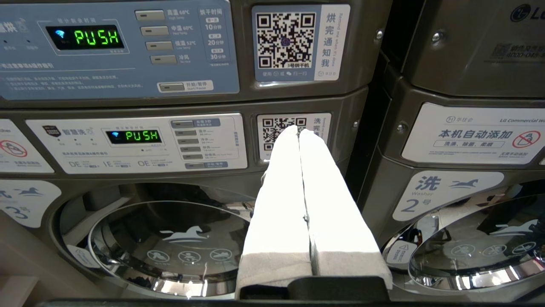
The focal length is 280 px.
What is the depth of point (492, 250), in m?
0.666
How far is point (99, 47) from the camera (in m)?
0.287
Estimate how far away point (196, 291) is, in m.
0.760
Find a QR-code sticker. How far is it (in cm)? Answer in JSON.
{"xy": [284, 29], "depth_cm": 28.9}
